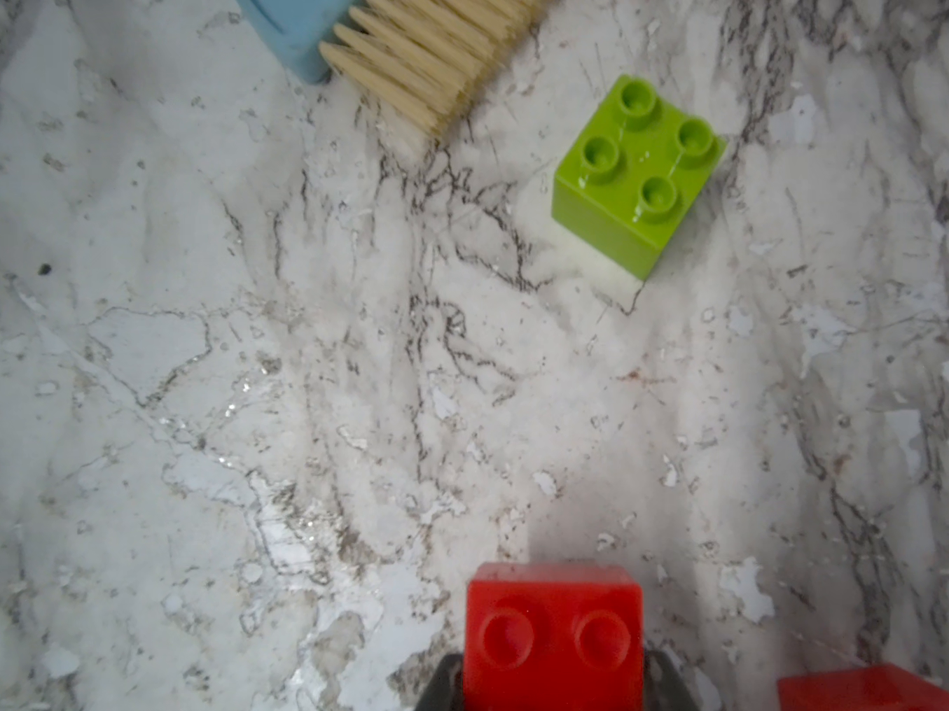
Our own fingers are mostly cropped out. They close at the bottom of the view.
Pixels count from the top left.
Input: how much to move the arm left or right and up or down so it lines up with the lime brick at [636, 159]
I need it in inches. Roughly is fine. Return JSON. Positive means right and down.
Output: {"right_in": 1, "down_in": -4}
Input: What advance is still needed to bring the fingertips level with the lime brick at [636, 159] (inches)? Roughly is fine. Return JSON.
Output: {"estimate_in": 3}
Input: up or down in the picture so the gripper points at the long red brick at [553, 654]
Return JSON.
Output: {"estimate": "up"}
